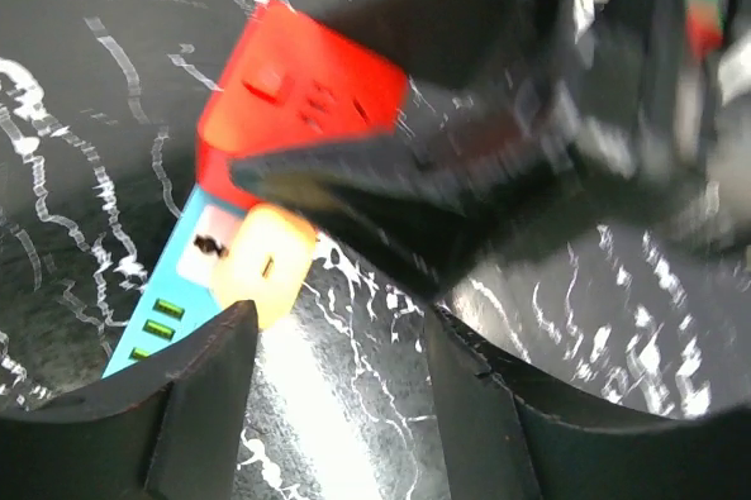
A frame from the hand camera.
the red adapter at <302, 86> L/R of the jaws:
left
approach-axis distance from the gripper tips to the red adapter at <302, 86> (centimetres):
7.0
